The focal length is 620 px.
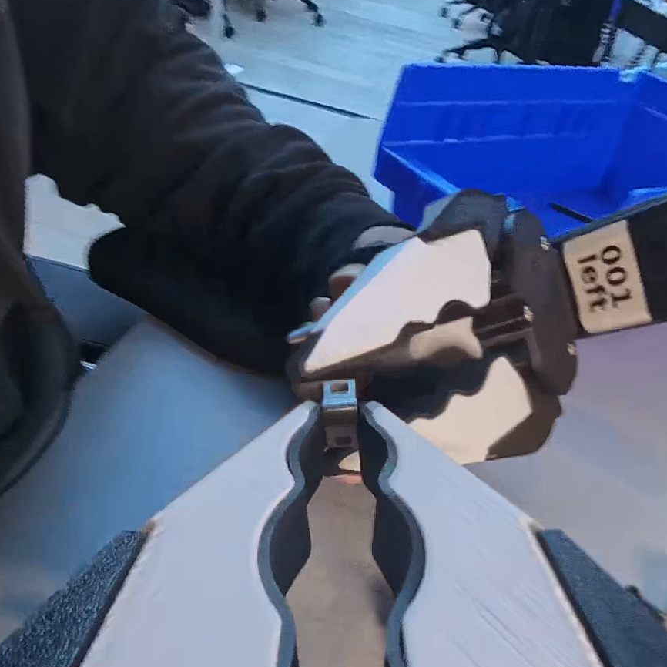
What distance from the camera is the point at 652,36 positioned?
6.726ft

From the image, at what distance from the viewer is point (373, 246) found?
0.330 meters

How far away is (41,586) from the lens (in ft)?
0.703

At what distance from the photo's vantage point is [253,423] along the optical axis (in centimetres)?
30.5

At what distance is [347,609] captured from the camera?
22.3cm

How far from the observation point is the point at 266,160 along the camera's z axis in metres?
0.375

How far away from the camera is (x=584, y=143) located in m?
0.622

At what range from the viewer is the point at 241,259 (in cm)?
37.7
